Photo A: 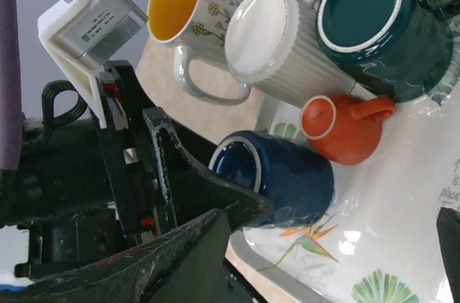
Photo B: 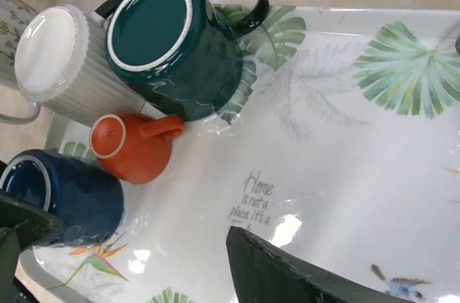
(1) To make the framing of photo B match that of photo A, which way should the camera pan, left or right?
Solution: left
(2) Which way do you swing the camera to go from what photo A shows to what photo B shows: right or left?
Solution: right
